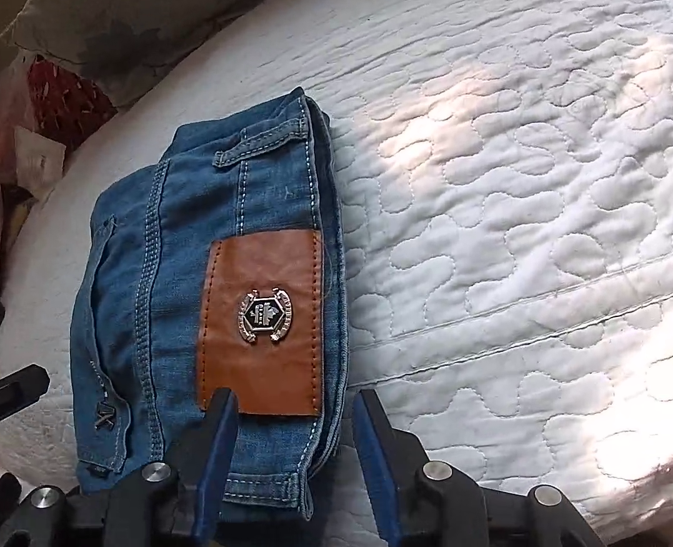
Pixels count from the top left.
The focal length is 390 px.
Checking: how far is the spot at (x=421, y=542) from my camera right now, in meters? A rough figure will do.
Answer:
0.06 m from the camera.
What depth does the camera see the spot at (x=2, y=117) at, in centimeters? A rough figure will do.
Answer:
Estimated at 56 cm.
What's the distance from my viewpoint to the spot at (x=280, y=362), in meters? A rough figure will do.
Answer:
Its depth is about 0.14 m.
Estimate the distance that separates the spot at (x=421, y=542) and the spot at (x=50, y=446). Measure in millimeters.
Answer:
About 424 mm apart.
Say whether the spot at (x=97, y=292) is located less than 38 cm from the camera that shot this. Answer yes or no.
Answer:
Yes.
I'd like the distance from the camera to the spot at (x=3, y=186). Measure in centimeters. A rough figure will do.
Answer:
Somewhere near 65 cm.
